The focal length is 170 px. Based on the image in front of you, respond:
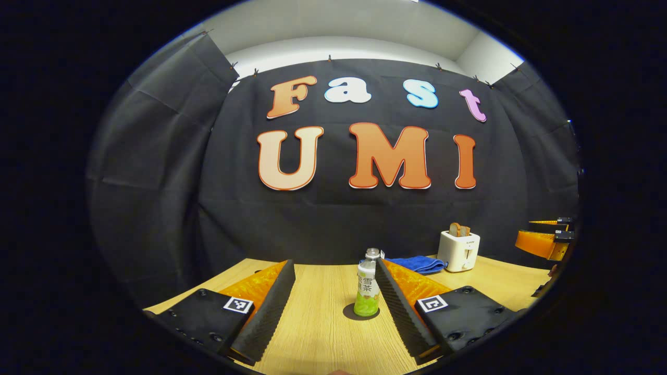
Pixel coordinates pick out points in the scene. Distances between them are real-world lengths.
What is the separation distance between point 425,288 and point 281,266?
12.0cm

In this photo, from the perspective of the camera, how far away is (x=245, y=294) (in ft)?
0.26

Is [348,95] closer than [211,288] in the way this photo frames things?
No

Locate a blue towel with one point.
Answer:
(418,263)

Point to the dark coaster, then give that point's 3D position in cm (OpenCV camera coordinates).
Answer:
[351, 313], at (5.0, 36.6, 31.9)

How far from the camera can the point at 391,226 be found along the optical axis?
0.67 meters

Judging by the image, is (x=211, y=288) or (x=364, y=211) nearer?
(x=211, y=288)

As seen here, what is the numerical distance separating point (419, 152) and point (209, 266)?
4.032ft

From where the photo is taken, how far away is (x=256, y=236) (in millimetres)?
688

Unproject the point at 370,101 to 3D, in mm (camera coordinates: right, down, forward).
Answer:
(193, -518, 725)

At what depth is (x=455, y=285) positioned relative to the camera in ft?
1.20

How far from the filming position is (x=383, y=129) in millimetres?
681

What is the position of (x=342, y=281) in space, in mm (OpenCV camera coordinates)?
(36, 380, 527)

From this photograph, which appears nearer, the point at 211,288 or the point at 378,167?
the point at 211,288

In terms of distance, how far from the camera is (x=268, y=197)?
2.264 ft

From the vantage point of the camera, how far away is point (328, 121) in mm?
719

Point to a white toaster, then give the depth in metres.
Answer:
[458,251], 0.470 metres

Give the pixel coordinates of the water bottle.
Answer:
(367,291)

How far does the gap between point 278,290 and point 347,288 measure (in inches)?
19.09

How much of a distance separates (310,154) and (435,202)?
2.039ft

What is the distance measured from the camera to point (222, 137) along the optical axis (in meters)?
0.73
